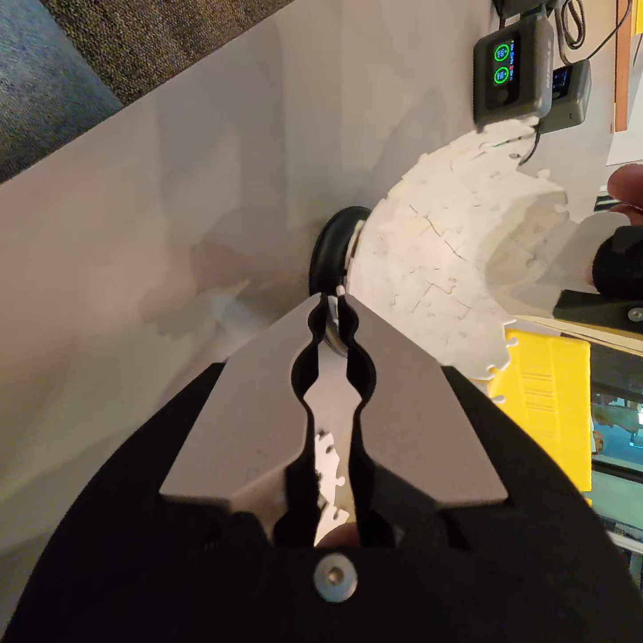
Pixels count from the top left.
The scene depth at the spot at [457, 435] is 74 millimeters.
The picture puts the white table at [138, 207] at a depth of 125 millimeters.
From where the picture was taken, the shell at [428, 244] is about 188 millimeters away.
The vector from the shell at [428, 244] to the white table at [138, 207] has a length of 134 millimeters.
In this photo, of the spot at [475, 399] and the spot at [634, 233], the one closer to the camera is the spot at [475, 399].
